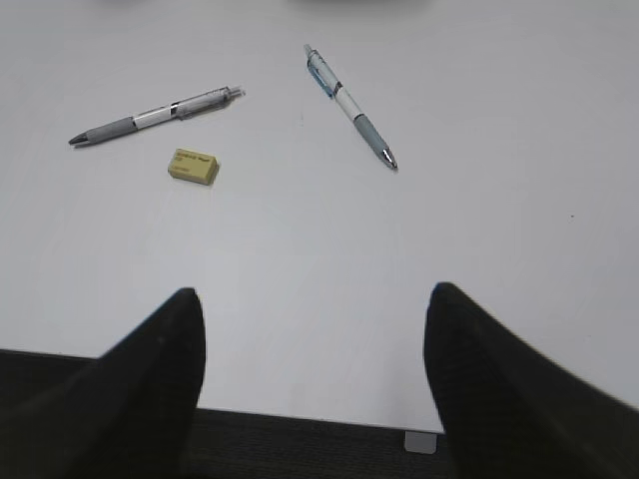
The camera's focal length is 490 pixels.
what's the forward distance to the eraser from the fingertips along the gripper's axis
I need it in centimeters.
In the gripper's forward direction, the gap from the tips to the eraser measures 26.8 centimetres.
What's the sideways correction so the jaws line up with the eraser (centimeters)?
Taken left-right from the claw, the eraser is located 9.0 centimetres to the left.
